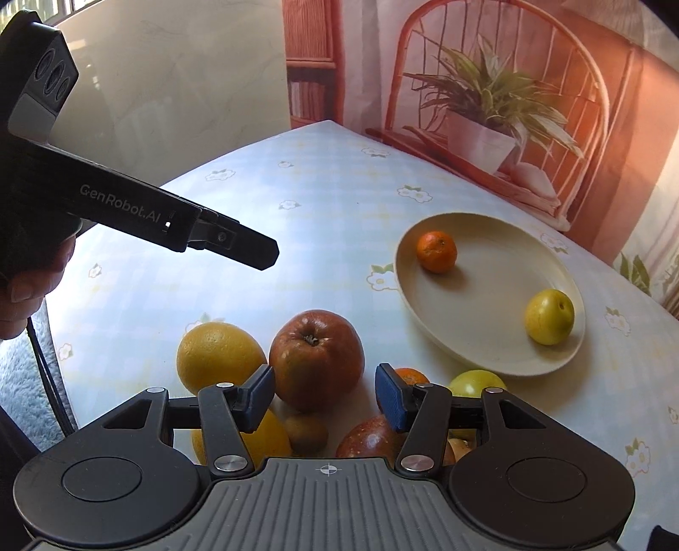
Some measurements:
From the camera, how far is point <391, 91>?
(1) 1416 mm (2) 868 mm (3) 532 mm (4) 2309 mm
Answer:
(3)
Along the viewing direction, how far away is point <71, 356>?
(1) 234 mm (2) 141 mm
Answer:
(1)
Farther one, point <321, 196> or point <482, 377>?
(1) point <321, 196> (2) point <482, 377>
Answer:
(1)
Now find how far point <86, 434> is from point <71, 356>.
(1) 523 mm (2) 264 mm
Answer:
(2)
Where along the depth axis is point <256, 303>, counting from the camera?
(1) 274 mm (2) 399 mm (3) 188 mm
Answer:
(1)
